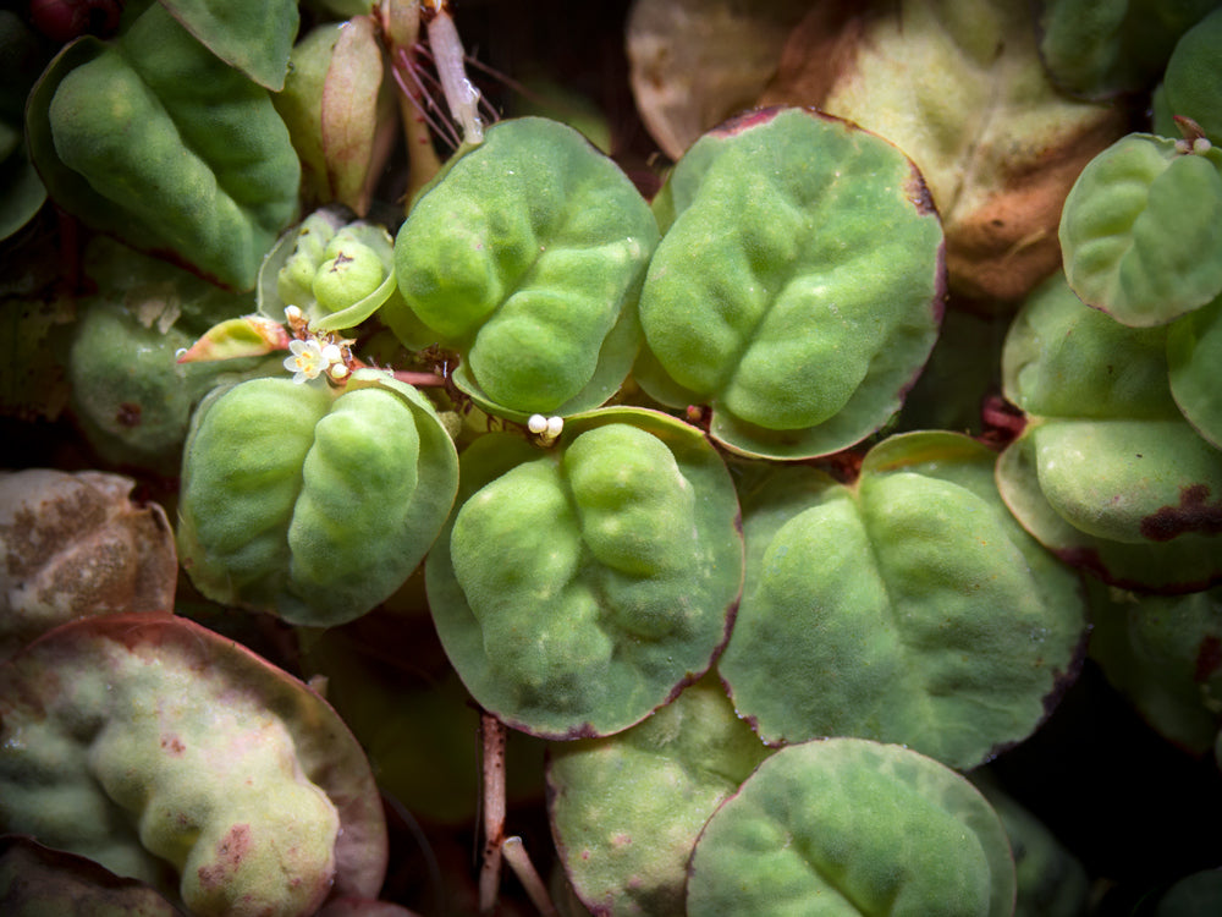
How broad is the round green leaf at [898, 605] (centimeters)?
1.5
